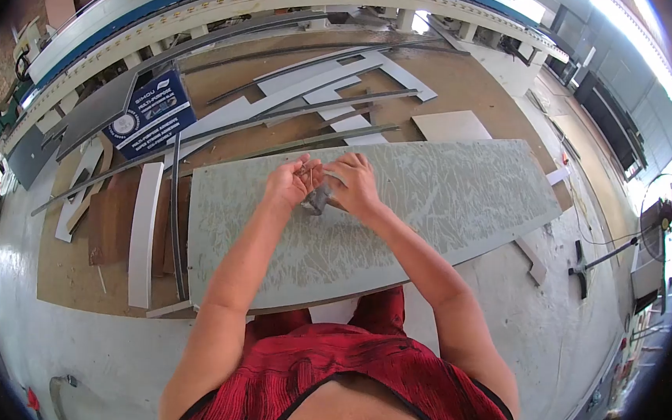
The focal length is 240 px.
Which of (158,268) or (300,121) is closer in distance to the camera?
(158,268)

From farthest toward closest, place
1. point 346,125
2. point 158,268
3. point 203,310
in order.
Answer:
point 346,125 → point 158,268 → point 203,310

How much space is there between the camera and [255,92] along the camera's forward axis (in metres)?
0.734

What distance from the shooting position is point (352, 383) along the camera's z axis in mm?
220

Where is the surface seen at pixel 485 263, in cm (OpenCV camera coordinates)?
(87.9, 32.7, 119.4)

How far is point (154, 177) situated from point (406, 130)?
0.768 metres

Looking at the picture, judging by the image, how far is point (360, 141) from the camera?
0.655 m

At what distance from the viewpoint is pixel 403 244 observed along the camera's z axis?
369 millimetres

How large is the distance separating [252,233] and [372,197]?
20.4 cm

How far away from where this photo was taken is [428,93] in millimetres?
791

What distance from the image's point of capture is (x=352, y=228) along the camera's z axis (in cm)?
52.8

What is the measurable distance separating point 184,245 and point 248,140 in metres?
0.361

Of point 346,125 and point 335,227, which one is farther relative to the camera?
point 346,125

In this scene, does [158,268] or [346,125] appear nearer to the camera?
[158,268]

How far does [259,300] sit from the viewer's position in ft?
1.435

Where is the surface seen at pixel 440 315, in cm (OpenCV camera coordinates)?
(16.5, 16.8, 32.9)

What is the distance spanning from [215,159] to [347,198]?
1.543ft

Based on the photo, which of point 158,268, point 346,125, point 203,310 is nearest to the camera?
point 203,310

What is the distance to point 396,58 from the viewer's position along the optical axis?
0.949m

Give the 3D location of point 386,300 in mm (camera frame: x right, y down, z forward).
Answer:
(133, 241, 599)

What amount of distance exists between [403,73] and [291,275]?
857 millimetres

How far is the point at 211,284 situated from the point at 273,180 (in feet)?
0.657

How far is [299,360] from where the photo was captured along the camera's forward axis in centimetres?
24.0
